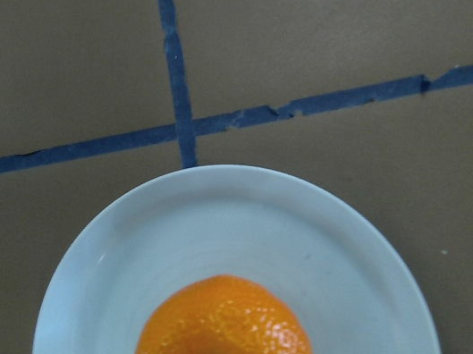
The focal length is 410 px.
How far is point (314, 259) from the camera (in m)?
0.205
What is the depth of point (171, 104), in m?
0.237
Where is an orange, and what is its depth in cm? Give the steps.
Pixel: (223, 339)
Endpoints: (140, 336), (307, 336)
Apparent size = 307 - 140 = 167 px
Real size ~ 7.1 cm
Depth = focal length * real size / apparent size = 410 * 7.1 / 167 = 17.4 cm
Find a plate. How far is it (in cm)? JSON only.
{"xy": [263, 226], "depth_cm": 21.2}
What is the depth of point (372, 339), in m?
0.194
